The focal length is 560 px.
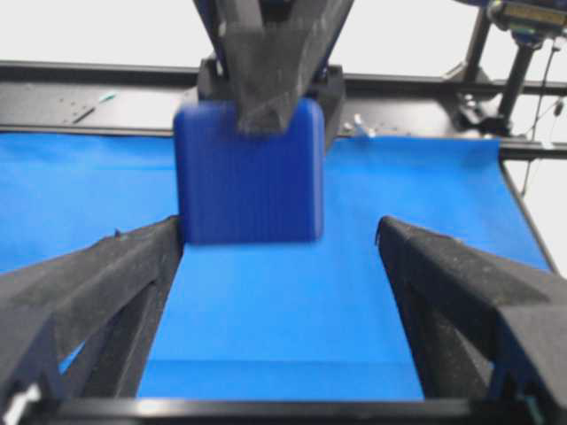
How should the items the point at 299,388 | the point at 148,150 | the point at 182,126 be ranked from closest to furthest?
the point at 182,126 < the point at 299,388 < the point at 148,150

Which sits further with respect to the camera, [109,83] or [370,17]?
[370,17]

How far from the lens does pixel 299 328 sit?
505 mm

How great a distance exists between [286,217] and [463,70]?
30.78 inches

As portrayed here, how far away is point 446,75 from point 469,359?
31.63 inches

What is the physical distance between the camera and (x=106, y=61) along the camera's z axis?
34.07 inches

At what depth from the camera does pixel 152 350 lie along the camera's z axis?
18.89 inches

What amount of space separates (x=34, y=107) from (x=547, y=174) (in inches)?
27.03

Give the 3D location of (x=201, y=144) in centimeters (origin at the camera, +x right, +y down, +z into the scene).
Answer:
(-1.9, -1.7, 14.8)

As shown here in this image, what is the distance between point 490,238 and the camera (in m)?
0.611

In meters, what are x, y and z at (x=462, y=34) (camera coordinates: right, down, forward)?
(0.338, -0.314, 1.012)

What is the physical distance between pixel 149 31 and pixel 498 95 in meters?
0.594

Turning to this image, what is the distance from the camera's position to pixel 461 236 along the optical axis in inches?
23.98

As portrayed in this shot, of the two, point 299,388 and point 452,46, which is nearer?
point 299,388

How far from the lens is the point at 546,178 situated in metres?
0.707

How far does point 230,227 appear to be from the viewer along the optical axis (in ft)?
0.493

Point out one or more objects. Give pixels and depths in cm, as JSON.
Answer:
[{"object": "block", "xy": [249, 173], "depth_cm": 14.9}]

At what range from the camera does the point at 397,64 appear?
0.929m
